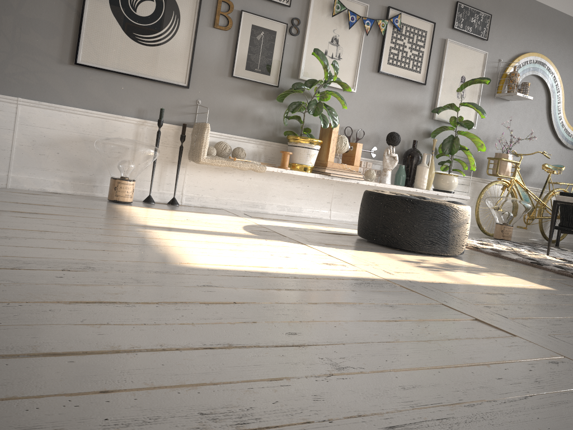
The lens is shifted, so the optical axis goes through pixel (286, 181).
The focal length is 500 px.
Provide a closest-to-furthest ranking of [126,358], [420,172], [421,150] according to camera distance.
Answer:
[126,358], [420,172], [421,150]

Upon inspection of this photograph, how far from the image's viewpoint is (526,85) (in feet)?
17.2

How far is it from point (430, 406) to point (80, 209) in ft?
7.70

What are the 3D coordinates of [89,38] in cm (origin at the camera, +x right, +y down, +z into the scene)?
(-136, -98, 342)

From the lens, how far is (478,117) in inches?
205

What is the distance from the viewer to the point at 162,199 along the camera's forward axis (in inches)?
148

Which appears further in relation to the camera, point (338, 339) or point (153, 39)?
point (153, 39)

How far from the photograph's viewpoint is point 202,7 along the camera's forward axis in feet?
12.4

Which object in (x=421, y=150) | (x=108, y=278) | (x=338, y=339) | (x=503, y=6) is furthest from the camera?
(x=503, y=6)

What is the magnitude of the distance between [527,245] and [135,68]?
3.78m

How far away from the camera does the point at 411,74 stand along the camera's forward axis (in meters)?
4.72

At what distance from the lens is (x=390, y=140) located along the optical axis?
4.48 m

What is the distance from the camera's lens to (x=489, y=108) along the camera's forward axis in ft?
17.3

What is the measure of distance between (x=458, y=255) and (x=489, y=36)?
301cm

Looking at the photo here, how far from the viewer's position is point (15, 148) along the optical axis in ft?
10.8

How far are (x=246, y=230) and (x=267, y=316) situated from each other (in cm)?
162

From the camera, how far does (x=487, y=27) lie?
511 centimetres

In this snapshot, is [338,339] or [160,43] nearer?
[338,339]

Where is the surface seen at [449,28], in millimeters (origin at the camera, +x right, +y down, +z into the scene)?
(1613, -1516, 4911)

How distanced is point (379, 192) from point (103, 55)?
2127 millimetres

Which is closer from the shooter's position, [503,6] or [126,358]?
[126,358]

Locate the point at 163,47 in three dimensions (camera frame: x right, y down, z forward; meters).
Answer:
(-0.91, -0.98, 3.65)

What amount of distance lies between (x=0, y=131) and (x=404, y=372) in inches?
123
